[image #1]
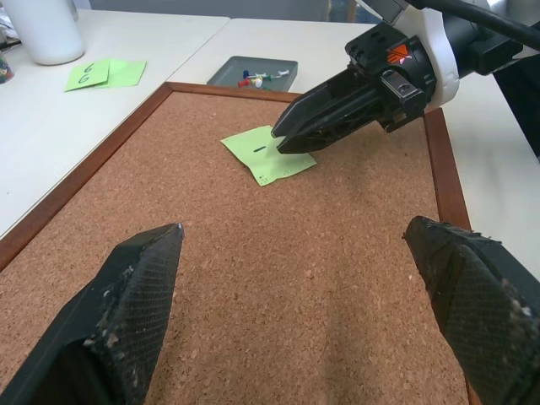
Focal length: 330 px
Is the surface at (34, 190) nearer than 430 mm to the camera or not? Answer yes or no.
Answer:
yes
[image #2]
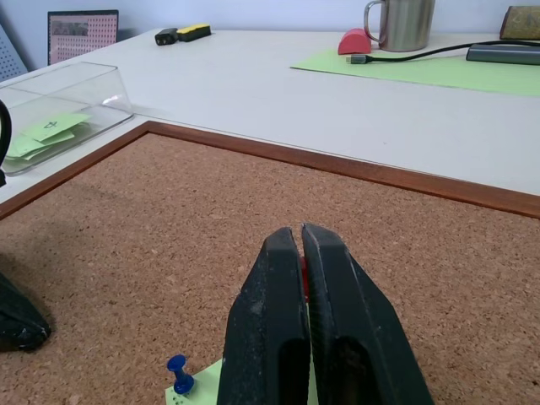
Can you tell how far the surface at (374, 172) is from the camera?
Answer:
That's 218 mm.
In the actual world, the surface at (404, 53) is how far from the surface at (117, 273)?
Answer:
approx 452 mm
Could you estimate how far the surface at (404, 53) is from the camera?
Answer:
448 mm from the camera.
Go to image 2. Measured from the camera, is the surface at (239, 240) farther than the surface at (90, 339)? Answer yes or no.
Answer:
yes
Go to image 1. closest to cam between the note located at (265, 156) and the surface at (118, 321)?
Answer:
The surface at (118, 321) sits closer.
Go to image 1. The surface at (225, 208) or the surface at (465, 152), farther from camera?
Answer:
The surface at (465, 152), it's more distant.
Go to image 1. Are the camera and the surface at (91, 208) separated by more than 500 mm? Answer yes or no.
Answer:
no
